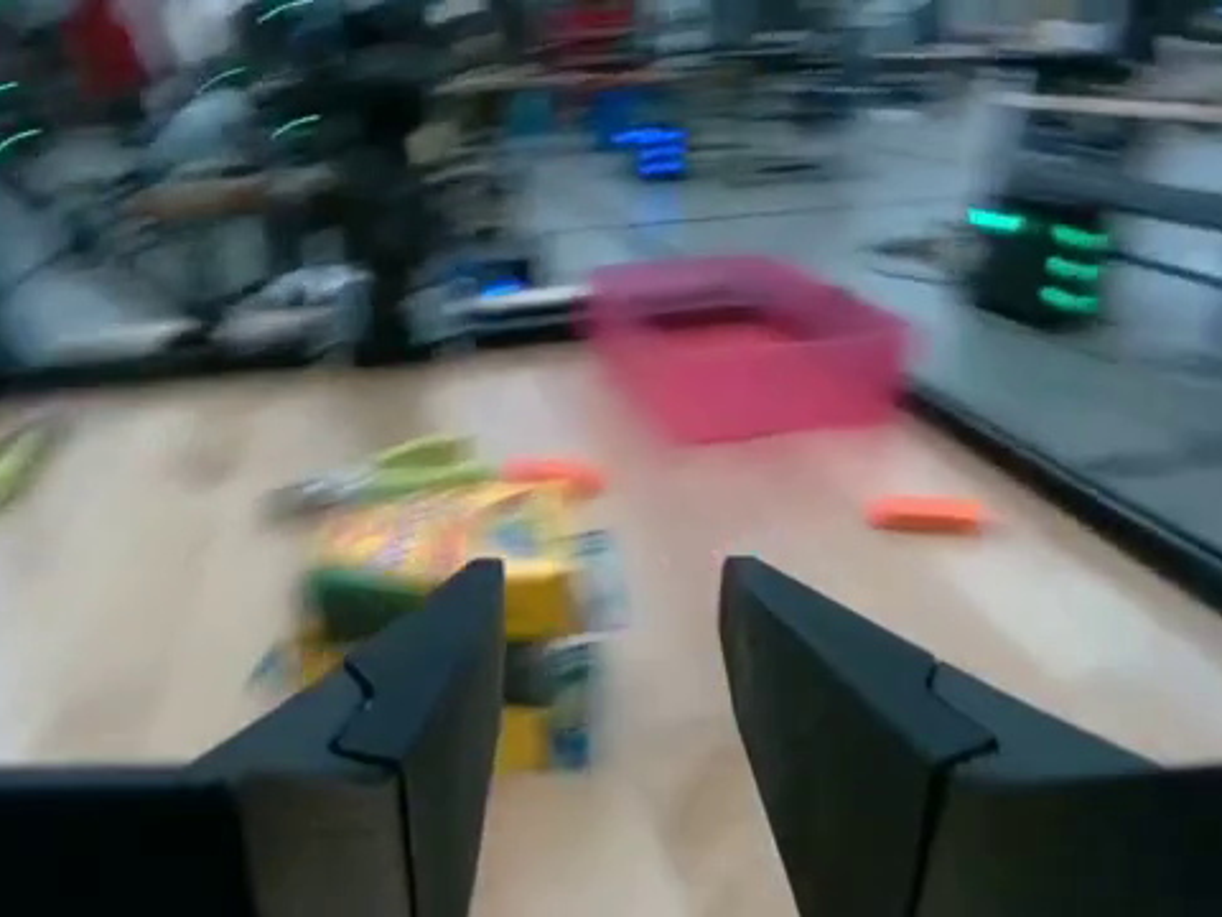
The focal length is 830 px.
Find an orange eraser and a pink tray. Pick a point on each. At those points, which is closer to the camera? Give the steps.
Orange eraser: at (907, 513), depth ~ 45.5 cm
Pink tray: at (747, 352), depth ~ 52.8 cm
Comparison: 45.5 < 52.8
Answer: orange eraser
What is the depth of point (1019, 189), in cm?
322.8
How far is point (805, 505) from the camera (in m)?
0.480
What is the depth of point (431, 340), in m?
0.735
